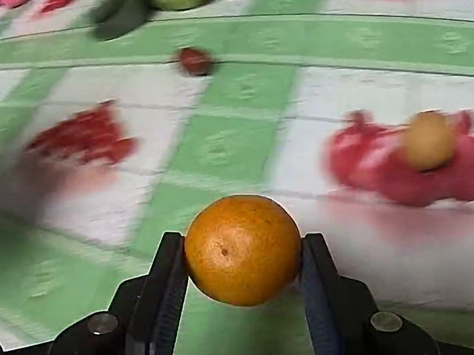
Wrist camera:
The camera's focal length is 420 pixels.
Question: width check, the round tan fruit at pixel (x=242, y=247) vs 0.048 m: is it wider
Yes or no?
Answer: no

